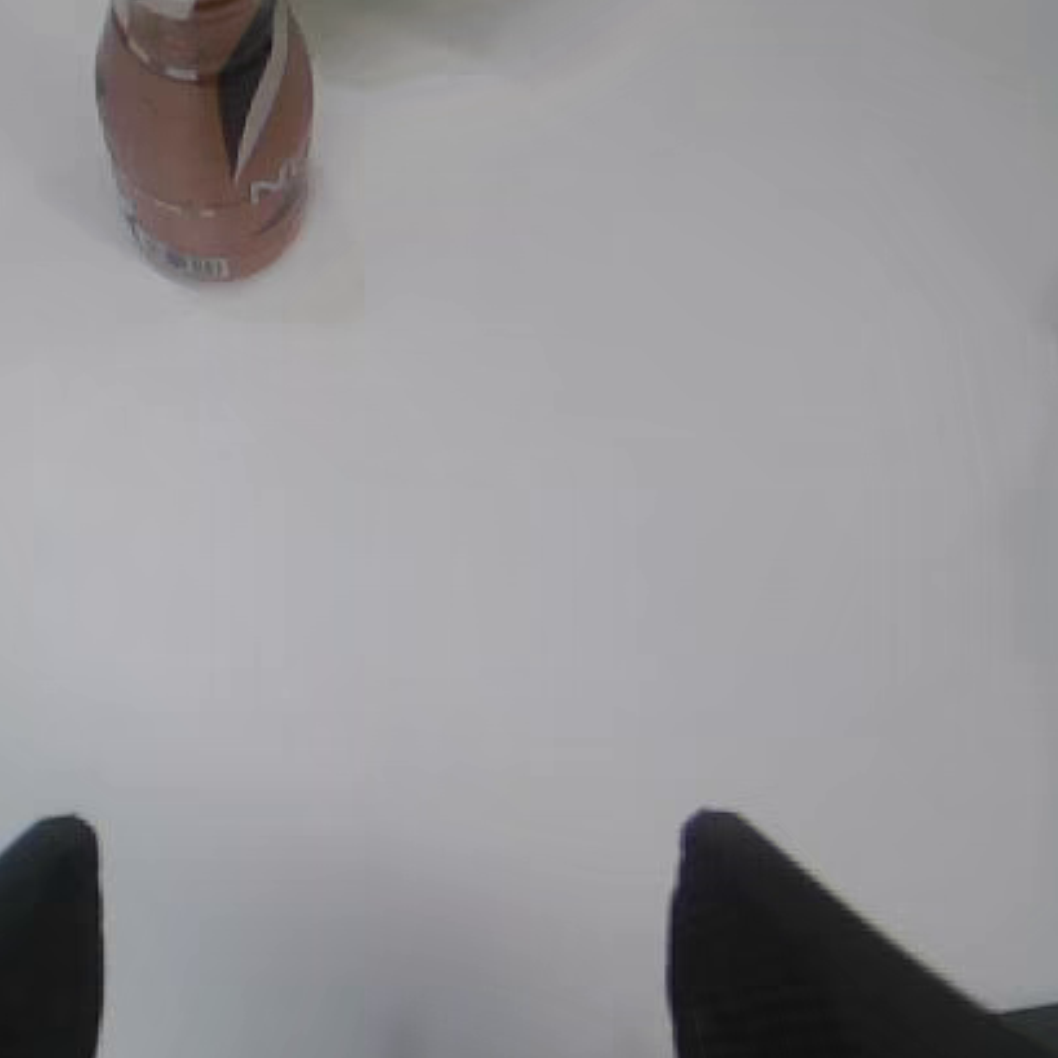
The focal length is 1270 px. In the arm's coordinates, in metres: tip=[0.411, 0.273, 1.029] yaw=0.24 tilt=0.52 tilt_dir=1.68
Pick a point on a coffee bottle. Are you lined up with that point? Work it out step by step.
Coffee bottle: at (200, 71)
Spot straight below the gripper: (306, 808)
Offset right in the image ≈ -0.031 m
Offset up in the image ≈ 0.172 m
Image right, in the arm's axes = (cos(yaw), sin(yaw)) = (cos(0.24), sin(0.24)) = (0.971, 0.238)
Image up, in the arm's axes = (-sin(yaw), cos(yaw)) = (-0.238, 0.971)
Move = offset right × image right + offset up × image up = -0.031 × (0.971, 0.238) + 0.172 × (-0.238, 0.971) = (-0.071, 0.160) m
Target = tip + move = (0.411, 0.273) + (-0.071, 0.160) = (0.340, 0.433) m
Length of the move = √((-0.071)² + 0.160²) = 0.175 m
Lined up (within 0.02 m)? 0.175 ≥ 0.02, so no
